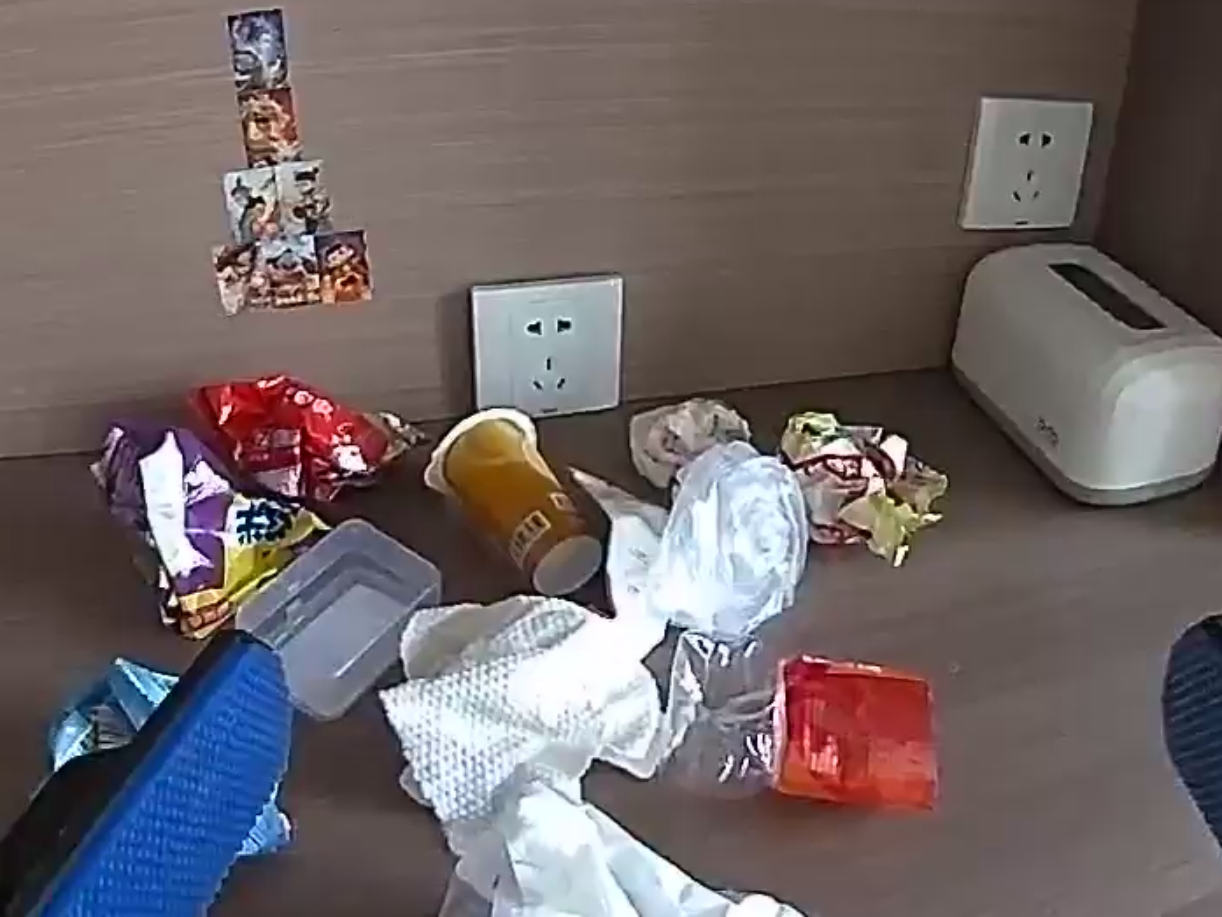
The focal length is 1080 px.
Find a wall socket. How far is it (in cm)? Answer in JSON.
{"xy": [546, 342], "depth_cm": 60.4}
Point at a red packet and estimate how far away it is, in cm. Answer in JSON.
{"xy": [858, 739], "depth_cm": 37.0}
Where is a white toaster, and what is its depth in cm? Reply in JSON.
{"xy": [1072, 351], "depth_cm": 57.2}
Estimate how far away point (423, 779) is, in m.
0.365
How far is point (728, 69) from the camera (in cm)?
57.1
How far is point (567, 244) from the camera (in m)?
0.591
